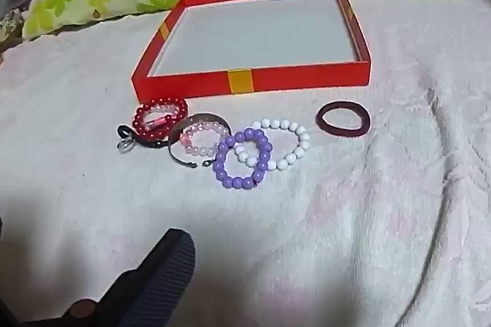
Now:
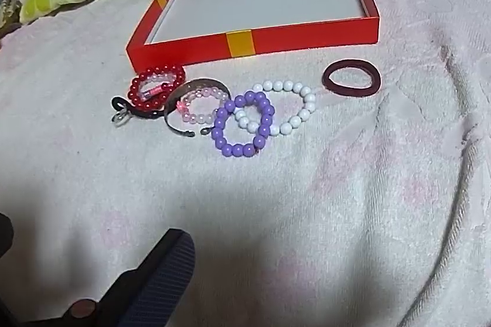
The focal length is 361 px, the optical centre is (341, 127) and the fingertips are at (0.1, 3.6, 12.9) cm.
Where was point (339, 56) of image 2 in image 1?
[332, 97]
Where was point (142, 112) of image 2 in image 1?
[146, 141]
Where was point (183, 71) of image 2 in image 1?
[185, 104]
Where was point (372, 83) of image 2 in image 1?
[362, 124]
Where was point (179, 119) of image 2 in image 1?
[182, 151]
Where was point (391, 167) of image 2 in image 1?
[378, 203]
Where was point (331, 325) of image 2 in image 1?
out of view
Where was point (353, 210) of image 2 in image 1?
[342, 241]
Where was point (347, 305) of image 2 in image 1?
out of view
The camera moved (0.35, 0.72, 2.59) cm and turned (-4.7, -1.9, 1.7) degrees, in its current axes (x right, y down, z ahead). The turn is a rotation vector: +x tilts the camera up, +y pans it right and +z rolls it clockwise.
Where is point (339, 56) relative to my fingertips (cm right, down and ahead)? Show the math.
In image 1: (332, 97)
Lens distortion: too large to triangulate
Estimated depth ≈ 34.4 cm
Right of the camera = (x − centre x) × depth ÷ focal length = (339 − 341) × 34.4 ÷ 361 = -0.2 cm
Down from the camera = (y − centre y) × depth ÷ focal length = (56 − 127) × 34.4 ÷ 361 = -6.8 cm
Offset = (right, down, depth) − fingertips = (-0.2, -6.8, 34.4) − (0.1, 3.6, 12.9) = (-0.3, -10.4, 21.5) cm
Between the fingers? no
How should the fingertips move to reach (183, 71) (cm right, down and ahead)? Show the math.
In image 1: (185, 104)
Lens distortion: too large to triangulate
Estimated depth ≈ 32.3 cm
Right of the camera ≈ -15.3 cm
Down from the camera ≈ -5.5 cm
Offset = (right, down, depth) − fingertips = (-15.3, -5.5, 32.3) − (0.1, 3.6, 12.9) = (-15.4, -9.1, 19.4) cm
Between the fingers? no
